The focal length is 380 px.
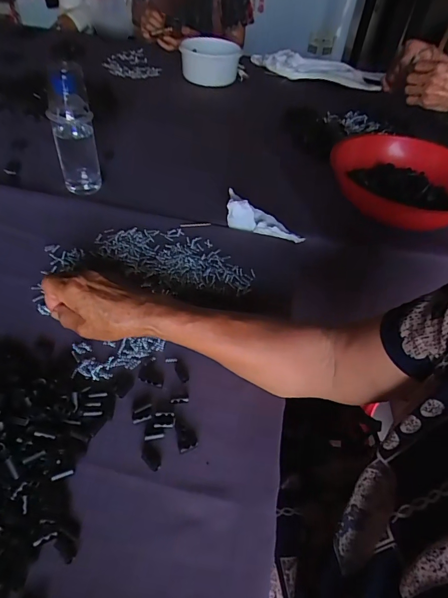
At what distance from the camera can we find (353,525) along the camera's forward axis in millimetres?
327

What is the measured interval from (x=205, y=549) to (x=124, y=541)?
2.52 inches

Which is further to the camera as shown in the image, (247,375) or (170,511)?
(247,375)

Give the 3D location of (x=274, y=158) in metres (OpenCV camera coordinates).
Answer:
(0.107, -0.295, 0.803)

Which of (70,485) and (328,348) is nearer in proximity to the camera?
(70,485)

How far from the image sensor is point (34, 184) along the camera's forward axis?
629 mm

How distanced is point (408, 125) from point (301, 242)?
49.2 cm

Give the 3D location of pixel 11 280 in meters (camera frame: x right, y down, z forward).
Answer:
(-0.262, -0.023, 0.472)

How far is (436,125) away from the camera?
83.6 cm

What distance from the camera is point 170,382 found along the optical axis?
15.64 inches

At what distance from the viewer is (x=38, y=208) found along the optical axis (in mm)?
565

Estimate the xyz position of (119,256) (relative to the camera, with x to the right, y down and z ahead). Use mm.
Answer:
(-142, -57, 518)

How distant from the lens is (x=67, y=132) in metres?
0.571

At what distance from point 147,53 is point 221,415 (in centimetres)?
114.8

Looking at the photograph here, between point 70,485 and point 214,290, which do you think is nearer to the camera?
point 70,485

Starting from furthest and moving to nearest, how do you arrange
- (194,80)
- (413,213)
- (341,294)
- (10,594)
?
(194,80), (341,294), (413,213), (10,594)

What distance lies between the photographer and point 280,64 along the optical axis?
1070 mm

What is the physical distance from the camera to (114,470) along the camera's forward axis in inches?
13.15

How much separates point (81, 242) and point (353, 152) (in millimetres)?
468

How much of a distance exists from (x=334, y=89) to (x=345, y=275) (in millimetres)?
660

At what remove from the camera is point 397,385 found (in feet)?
1.084

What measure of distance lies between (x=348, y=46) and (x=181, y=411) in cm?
245.0

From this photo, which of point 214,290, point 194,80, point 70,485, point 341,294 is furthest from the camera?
point 194,80
